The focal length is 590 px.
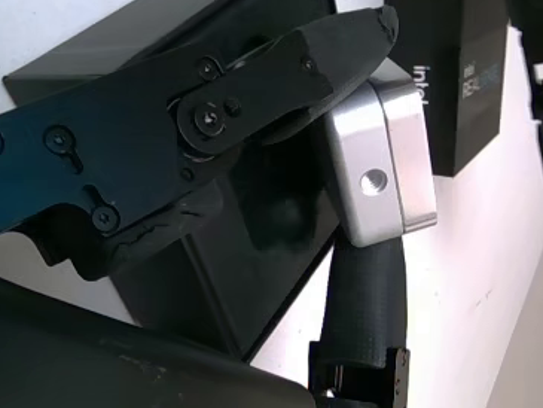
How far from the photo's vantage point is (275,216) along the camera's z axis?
15.3cm

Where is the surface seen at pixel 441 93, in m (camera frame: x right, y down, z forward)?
(0.082, -0.053, 0.286)

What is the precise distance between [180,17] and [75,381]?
0.09 meters

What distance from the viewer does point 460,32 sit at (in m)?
0.27

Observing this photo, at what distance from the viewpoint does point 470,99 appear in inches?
11.73

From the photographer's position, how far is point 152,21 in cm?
13.7

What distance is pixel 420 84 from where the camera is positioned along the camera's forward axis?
0.950ft

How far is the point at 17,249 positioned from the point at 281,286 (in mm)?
67

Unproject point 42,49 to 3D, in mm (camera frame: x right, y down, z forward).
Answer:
(-54, -36, 140)

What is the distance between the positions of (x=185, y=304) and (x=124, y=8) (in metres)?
0.08

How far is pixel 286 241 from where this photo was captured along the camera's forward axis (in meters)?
0.16

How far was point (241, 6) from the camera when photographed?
0.14m

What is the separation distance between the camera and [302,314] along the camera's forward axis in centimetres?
25.2

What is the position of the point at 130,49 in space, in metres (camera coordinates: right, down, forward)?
(-0.029, -0.032, 0.123)

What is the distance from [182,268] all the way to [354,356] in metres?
0.05

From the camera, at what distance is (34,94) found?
129mm

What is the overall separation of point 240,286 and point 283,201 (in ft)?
0.08
